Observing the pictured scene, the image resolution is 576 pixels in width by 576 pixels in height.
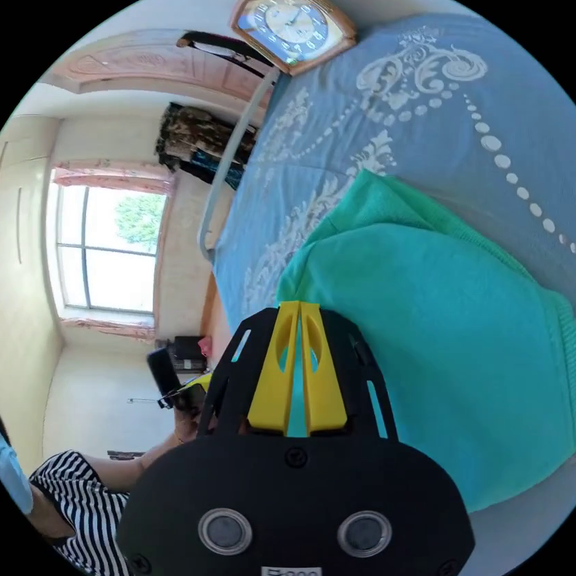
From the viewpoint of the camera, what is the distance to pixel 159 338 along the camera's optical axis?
11.921 feet

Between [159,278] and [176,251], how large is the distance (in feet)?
2.041

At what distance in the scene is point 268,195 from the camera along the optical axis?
18.55 inches

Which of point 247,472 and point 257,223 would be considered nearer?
point 247,472

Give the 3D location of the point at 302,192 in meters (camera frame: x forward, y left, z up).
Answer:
(0.340, -0.025, 0.180)

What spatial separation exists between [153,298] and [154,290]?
0.608 ft

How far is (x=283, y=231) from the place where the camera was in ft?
1.234

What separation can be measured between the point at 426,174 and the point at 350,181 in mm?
110

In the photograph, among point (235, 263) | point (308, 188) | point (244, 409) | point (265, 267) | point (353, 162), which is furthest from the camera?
point (235, 263)

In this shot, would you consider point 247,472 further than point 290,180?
No

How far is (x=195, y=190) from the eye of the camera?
2.541 metres

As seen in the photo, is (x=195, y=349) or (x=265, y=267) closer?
(x=265, y=267)

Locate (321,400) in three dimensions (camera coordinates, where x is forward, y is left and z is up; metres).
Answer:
(0.062, -0.012, -0.041)

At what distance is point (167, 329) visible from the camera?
3.611 meters

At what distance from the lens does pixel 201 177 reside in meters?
2.196

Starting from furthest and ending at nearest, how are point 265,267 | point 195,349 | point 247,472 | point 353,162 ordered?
1. point 195,349
2. point 265,267
3. point 353,162
4. point 247,472

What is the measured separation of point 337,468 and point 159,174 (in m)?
3.283

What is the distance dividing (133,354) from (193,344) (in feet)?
4.754

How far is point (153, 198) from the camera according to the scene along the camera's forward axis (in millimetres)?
2422

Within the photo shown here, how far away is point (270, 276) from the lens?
388 mm

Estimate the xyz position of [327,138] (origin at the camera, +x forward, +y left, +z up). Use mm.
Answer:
(296, -70, 279)

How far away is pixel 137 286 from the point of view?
304.8 cm

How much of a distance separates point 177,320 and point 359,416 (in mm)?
4281
